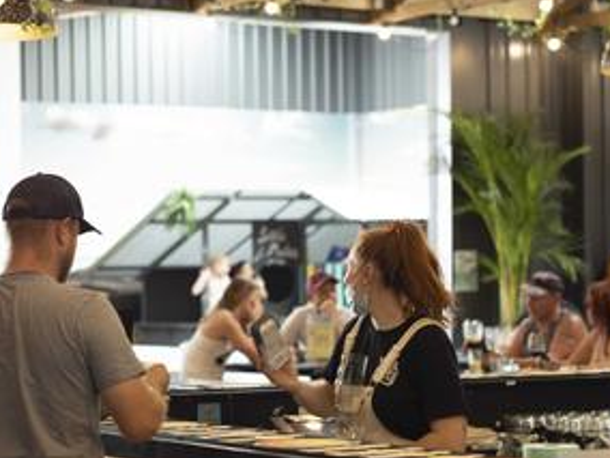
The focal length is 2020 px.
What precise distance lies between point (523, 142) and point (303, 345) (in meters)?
3.65

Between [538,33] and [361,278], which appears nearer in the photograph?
[361,278]

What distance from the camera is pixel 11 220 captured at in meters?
4.08

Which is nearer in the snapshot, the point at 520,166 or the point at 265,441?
the point at 265,441

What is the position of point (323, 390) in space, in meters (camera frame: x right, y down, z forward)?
(0.05, 0.43, 5.43)

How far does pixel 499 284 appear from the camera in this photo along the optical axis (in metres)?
15.9

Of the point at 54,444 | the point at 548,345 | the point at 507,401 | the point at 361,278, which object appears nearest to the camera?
the point at 54,444

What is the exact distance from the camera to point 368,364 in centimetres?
503

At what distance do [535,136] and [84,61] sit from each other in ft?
15.5

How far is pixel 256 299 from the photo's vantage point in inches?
446

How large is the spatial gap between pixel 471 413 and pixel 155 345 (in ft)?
30.3

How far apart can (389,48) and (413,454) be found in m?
16.4

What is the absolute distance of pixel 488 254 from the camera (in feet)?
52.5

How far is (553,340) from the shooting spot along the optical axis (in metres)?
10.9

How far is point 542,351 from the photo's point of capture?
1089 centimetres

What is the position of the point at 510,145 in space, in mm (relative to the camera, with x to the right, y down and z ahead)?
(1574, -643, 15532)

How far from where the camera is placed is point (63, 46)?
1840 centimetres

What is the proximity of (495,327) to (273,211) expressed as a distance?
14.7ft

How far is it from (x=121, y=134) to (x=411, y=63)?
3.08 m

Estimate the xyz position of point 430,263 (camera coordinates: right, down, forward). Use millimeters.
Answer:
(317, 87, 5104)

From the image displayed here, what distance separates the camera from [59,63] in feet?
60.5

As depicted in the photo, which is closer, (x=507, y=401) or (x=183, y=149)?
(x=507, y=401)

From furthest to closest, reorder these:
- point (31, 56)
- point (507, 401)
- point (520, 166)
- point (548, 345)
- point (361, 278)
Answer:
point (31, 56), point (520, 166), point (548, 345), point (507, 401), point (361, 278)
